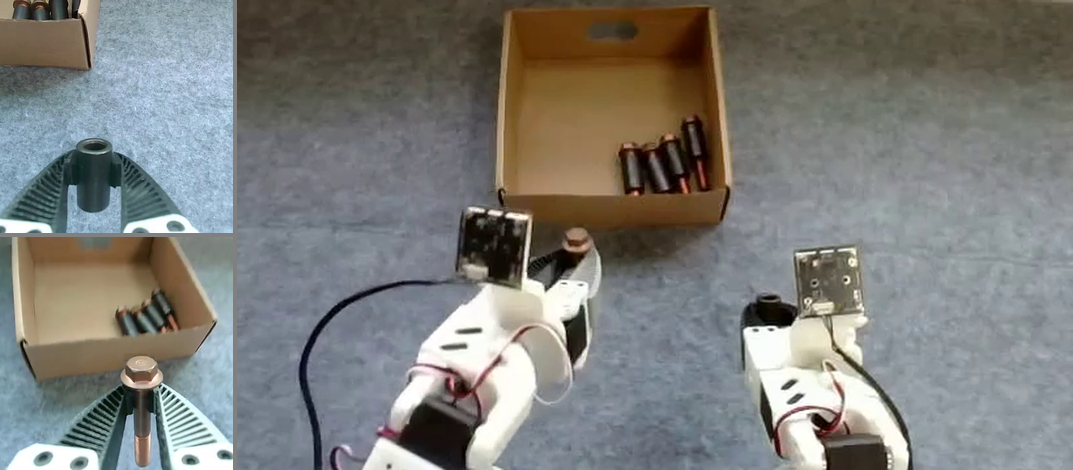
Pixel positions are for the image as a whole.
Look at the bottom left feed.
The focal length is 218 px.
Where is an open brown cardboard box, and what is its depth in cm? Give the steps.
Position in the image: (113, 354)
Endpoints: (14, 309), (207, 297)
Span in the image = √((207 − 14)² + (309 − 297)²) = 193 px
Physical span ≈ 17.9 cm
Distance = focal length × physical span / span in the image = 218 × 17.9 / 193 = 20.2 cm
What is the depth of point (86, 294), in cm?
28.2
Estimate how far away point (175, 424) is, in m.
0.090
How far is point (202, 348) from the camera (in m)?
0.276
